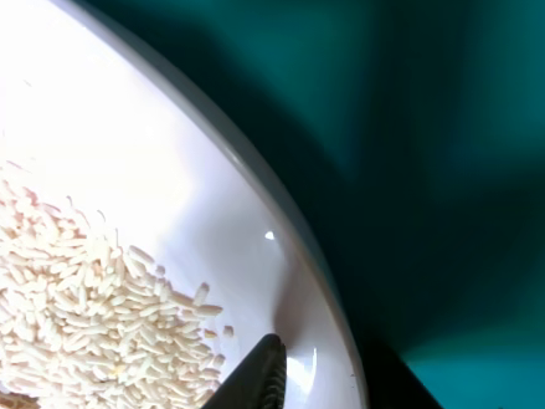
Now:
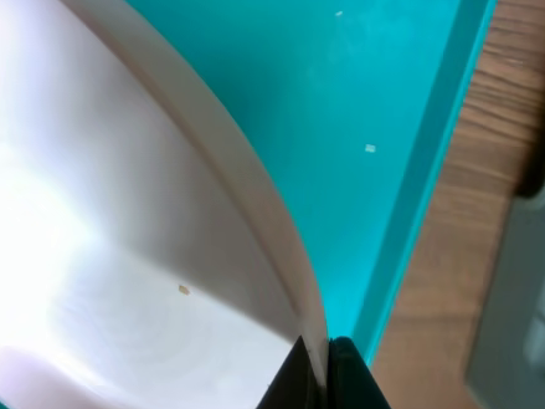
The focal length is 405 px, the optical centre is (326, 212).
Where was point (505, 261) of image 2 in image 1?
out of view
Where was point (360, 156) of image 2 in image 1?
out of view
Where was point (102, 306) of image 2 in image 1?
out of view
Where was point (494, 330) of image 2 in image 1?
out of view
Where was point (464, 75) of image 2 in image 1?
out of view
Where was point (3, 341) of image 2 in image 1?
out of view
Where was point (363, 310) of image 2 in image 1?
out of view
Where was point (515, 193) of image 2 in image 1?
out of view
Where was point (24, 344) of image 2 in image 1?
out of view
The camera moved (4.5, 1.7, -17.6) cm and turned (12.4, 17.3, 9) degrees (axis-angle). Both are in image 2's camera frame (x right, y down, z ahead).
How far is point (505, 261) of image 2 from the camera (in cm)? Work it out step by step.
Same point in image 1: out of view, so can't triangulate
Depth: about 28.2 cm
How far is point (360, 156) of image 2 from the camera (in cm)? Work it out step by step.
Same point in image 1: out of view, so can't triangulate
Depth: about 25.5 cm
